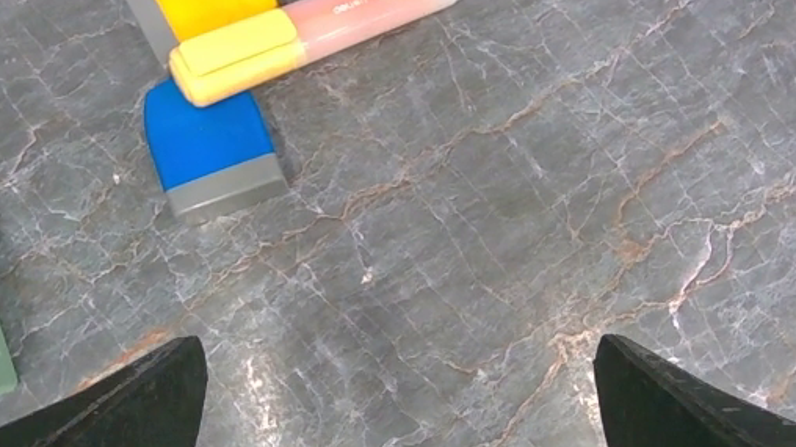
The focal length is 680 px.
<question>Should a person facing the camera turn right to look at the blue eraser?</question>
<answer>Yes</answer>
<question>If the picture stays fixed, which way must the frame move to put the blue eraser in the centre, left or right?</question>
<answer>Left</answer>
